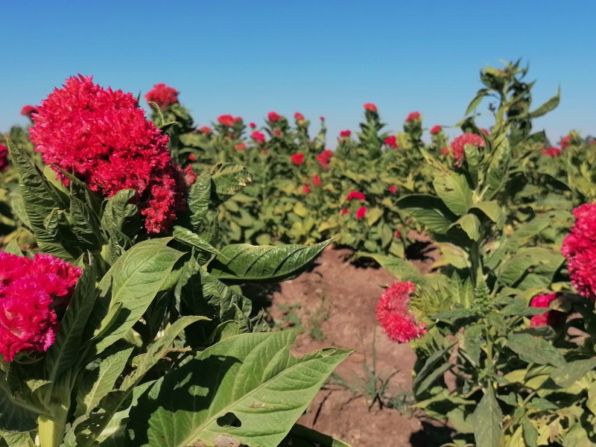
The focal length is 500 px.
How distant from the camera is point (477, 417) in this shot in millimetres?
2227

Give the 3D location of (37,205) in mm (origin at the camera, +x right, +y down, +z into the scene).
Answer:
(-645, -43, 1238)

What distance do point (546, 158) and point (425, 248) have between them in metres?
2.11

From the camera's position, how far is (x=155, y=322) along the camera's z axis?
4.45ft

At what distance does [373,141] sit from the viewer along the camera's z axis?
28.8 feet

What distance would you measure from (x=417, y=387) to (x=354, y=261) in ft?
16.0

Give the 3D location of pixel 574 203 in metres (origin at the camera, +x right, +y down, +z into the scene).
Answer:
(2.16, -0.16, 3.91)

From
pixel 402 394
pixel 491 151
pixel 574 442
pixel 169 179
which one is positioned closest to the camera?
pixel 169 179

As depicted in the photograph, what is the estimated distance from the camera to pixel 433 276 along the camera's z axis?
2.89 m

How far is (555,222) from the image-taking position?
396cm

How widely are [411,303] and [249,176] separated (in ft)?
3.99

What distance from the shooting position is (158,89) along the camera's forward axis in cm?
465

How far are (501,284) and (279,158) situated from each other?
7544 millimetres

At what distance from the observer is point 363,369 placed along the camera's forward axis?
445cm

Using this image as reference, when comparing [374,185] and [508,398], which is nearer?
[508,398]

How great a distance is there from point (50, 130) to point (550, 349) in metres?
1.91

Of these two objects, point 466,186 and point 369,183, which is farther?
point 369,183

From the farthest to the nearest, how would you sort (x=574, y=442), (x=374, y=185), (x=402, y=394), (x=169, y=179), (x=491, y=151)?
1. (x=374, y=185)
2. (x=402, y=394)
3. (x=491, y=151)
4. (x=574, y=442)
5. (x=169, y=179)

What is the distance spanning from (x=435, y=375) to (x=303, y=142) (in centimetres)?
1072

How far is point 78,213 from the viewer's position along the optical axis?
1187mm

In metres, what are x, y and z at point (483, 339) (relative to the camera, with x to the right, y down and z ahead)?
(0.91, 0.57, 2.44)

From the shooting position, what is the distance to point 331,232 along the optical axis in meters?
8.10

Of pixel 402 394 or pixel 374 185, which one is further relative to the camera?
pixel 374 185
